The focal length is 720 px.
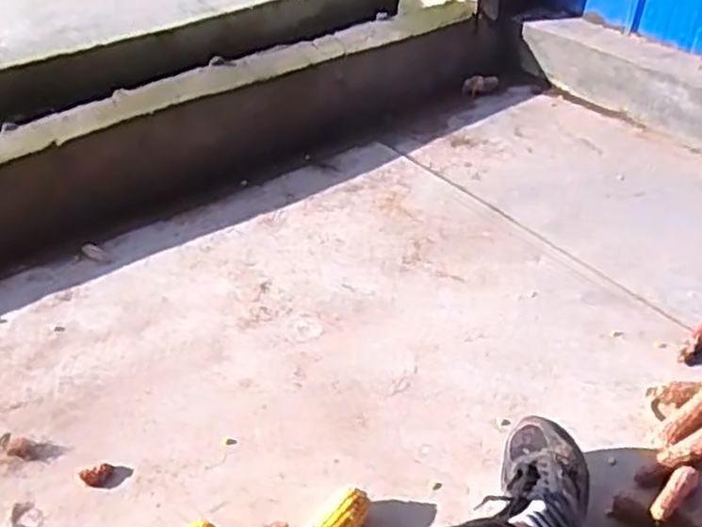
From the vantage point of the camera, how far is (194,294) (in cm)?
127.9

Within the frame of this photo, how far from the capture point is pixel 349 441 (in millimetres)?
1005

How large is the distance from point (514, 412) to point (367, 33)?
1068mm

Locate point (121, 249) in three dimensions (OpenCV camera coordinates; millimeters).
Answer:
(-449, -27, 1398)

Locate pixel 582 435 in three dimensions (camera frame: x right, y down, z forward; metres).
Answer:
(0.329, 0.244, 1.015)

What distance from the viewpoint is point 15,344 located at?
118.6 centimetres

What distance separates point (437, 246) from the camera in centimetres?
137.6

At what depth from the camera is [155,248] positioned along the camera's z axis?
140.0 centimetres

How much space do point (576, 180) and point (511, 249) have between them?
275mm

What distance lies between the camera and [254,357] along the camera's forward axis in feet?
3.758

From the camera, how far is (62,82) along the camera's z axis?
6.212 ft

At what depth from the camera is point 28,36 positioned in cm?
198.6

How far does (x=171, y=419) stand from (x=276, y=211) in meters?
0.570

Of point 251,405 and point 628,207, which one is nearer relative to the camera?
point 251,405

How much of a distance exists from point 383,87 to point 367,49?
9.5 cm

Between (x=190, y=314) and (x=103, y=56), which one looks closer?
(x=190, y=314)

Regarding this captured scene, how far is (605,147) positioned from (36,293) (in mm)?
1232

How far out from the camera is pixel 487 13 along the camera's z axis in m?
1.901

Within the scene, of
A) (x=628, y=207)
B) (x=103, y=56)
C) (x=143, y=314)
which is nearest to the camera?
(x=143, y=314)

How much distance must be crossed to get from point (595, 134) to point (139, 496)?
128.3 cm

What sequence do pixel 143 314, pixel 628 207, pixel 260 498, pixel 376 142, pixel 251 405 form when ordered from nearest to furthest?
pixel 260 498
pixel 251 405
pixel 143 314
pixel 628 207
pixel 376 142

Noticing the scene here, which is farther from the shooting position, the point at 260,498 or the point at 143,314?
the point at 143,314

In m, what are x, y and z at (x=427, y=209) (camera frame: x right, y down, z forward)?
(0.154, -0.108, 1.471)
